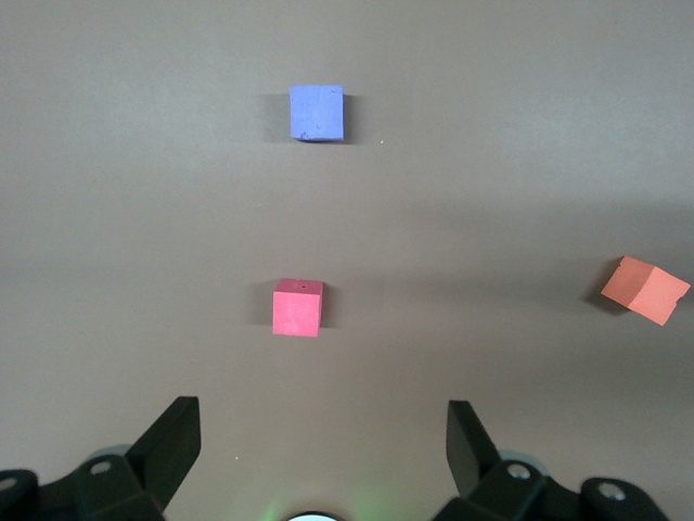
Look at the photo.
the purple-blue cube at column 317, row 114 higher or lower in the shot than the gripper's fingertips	higher
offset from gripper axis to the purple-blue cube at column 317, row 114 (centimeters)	left 3 / up 21
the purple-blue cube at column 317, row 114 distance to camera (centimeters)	48
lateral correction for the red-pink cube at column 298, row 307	left
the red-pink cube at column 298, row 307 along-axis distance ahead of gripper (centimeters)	38
